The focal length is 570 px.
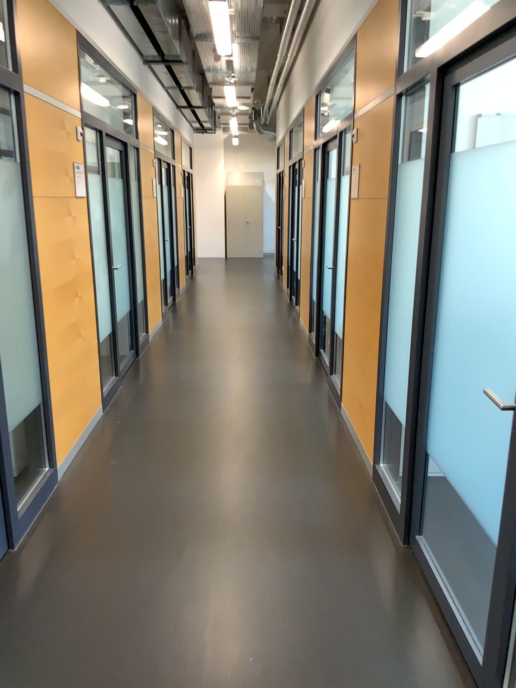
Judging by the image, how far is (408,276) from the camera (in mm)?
2705

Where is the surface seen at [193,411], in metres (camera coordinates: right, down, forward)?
(-0.47, 0.55, 4.23)

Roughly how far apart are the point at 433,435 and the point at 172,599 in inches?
49.7

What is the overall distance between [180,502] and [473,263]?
1.91 meters

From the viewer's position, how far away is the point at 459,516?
9.15 ft

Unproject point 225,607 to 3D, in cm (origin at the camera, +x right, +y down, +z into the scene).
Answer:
(-12, 106, 223)

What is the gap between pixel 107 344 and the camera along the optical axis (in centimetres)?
449

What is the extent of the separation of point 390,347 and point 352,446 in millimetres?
945

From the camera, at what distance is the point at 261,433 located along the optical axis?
3.86m

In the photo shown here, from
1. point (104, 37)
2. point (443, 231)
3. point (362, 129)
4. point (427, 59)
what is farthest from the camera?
point (104, 37)

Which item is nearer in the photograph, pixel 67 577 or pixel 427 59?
pixel 427 59

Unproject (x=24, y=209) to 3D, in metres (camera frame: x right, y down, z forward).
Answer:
(-1.15, -0.63, 2.82)

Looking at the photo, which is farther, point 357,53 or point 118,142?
point 118,142

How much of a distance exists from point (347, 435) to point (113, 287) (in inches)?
88.6

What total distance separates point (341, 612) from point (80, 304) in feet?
7.82

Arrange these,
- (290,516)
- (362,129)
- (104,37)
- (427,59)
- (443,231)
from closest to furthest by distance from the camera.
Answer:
(427,59) → (443,231) → (290,516) → (362,129) → (104,37)

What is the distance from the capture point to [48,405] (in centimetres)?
300

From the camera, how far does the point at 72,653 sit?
2.00 m

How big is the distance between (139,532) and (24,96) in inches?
86.2

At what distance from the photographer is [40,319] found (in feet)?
9.52

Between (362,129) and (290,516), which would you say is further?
(362,129)

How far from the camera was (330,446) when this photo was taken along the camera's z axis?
3684mm

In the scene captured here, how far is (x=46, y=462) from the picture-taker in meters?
2.99
